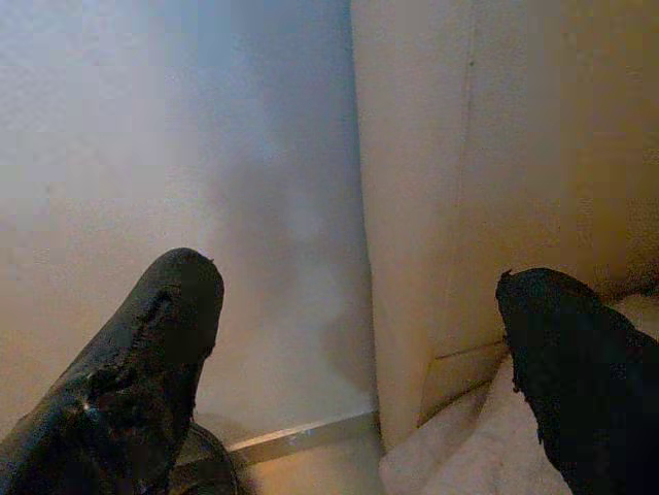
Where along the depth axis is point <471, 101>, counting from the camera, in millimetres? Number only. 174
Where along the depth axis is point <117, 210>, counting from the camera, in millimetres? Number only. 375
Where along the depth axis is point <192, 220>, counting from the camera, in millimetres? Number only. 396
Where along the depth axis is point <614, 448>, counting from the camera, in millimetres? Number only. 65
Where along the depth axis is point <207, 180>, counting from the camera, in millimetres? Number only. 367
